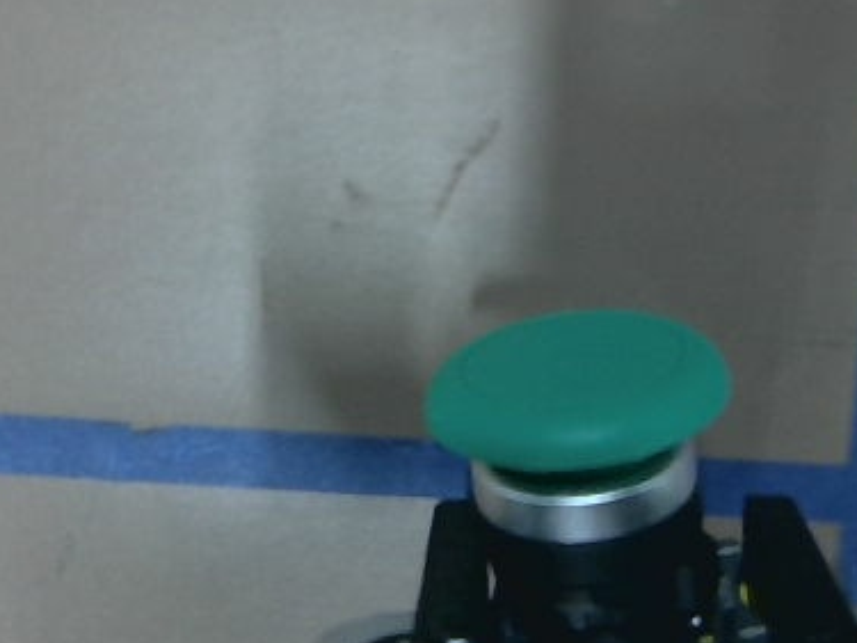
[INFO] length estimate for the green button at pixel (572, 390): 0.043 meters
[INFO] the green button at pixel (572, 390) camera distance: 0.146 meters
